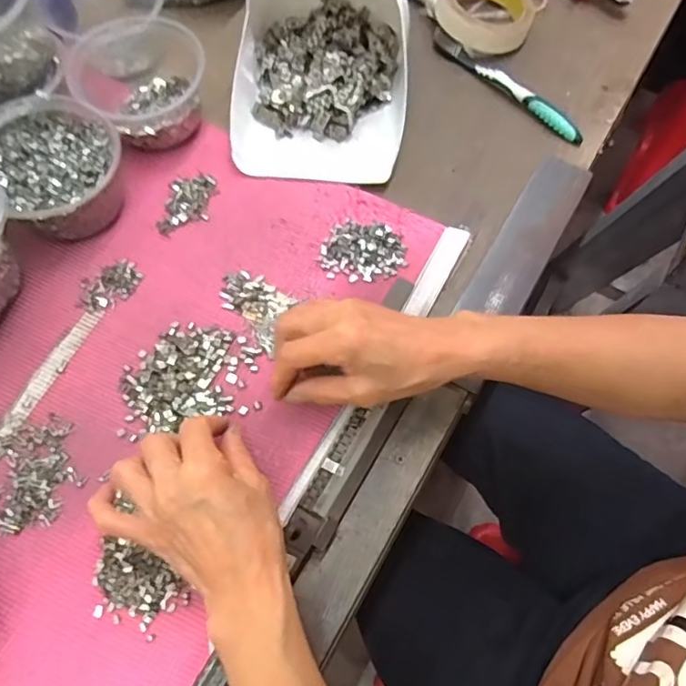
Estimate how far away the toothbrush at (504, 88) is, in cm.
53.6
